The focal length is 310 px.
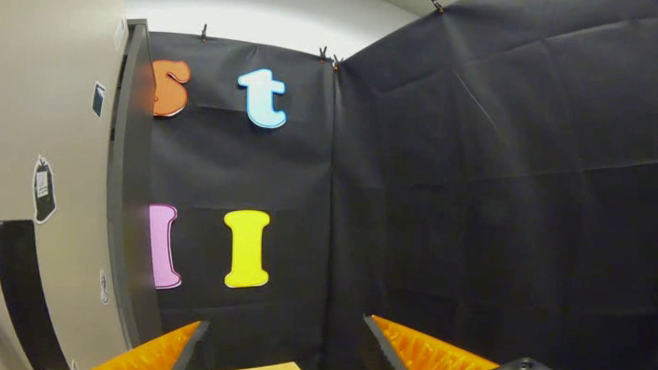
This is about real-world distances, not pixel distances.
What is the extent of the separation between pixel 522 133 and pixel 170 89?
0.926 m

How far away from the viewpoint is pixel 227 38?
0.907 m

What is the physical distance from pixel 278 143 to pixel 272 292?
534mm

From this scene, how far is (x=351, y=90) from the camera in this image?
0.996 metres

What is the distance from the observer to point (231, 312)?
0.783 m

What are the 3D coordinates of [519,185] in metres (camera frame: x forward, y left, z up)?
(0.533, -0.399, 0.000)

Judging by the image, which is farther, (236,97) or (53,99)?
(236,97)

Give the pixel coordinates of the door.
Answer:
[17,152]

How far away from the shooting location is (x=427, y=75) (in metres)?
0.733

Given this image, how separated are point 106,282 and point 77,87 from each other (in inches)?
8.87

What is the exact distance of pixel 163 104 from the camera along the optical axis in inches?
29.21

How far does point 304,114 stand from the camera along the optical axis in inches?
39.12

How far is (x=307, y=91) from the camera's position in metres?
1.020

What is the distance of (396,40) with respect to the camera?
2.679 ft

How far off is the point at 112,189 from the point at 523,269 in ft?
2.327

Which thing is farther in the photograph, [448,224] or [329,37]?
[329,37]

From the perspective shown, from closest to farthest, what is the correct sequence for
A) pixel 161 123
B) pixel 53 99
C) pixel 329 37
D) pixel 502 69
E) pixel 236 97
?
pixel 53 99, pixel 502 69, pixel 161 123, pixel 236 97, pixel 329 37

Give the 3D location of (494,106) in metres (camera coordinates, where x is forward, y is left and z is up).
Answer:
(0.581, -0.380, 0.197)
